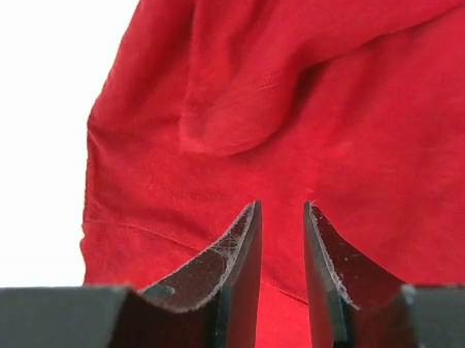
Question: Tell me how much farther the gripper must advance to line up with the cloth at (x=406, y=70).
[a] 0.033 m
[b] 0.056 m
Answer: b

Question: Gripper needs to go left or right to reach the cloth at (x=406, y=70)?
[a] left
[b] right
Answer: b

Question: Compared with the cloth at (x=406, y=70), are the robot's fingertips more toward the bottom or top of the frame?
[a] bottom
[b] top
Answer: a

